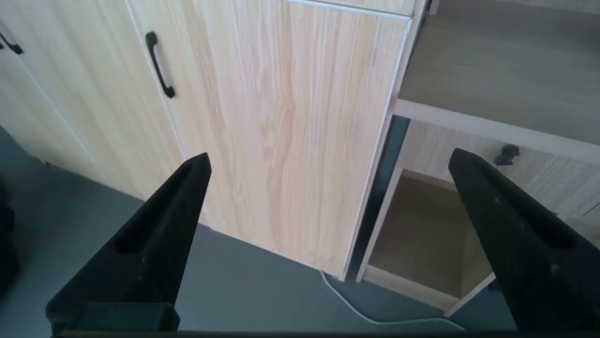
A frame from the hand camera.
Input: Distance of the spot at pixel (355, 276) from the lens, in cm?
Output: 97.4 cm
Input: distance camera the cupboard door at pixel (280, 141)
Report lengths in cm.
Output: 58.5 cm
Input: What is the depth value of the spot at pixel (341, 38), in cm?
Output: 40.6 cm
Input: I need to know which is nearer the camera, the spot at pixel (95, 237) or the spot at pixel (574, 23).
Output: The spot at pixel (574, 23)
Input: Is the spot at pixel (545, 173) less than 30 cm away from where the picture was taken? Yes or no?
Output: No
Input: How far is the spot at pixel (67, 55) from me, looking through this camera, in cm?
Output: 63.2 cm
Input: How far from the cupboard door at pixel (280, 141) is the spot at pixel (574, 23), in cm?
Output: 62.6 cm
